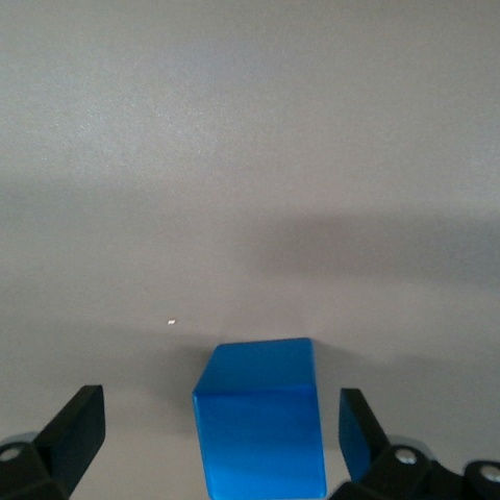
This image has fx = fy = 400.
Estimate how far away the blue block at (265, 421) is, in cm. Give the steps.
Actual span ≈ 4.8 cm
Edge pixels: (196, 429), (320, 416)
Apparent span = sqrt((320 - 196)^2 + (429 - 416)^2) = 125 px
Distance = focal length * actual span / apparent span = 400 * 4.8 / 125 = 15.4 cm
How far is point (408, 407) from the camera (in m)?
0.198
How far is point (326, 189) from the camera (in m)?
0.184
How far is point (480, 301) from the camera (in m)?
0.185
